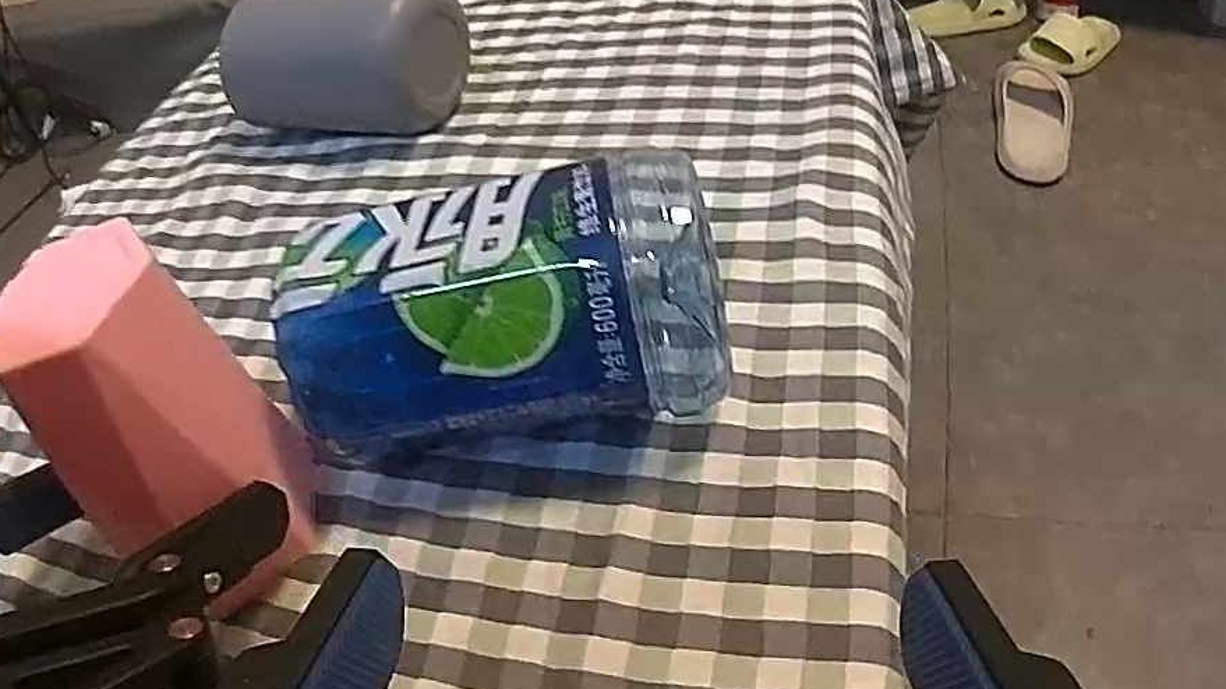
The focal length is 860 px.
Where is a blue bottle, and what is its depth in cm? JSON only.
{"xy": [527, 300], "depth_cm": 19.6}
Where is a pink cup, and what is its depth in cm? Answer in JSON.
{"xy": [124, 381], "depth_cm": 16.5}
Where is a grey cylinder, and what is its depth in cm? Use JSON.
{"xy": [310, 55], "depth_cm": 33.1}
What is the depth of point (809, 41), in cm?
38.3
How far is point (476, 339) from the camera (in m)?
0.199
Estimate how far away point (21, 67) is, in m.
0.836
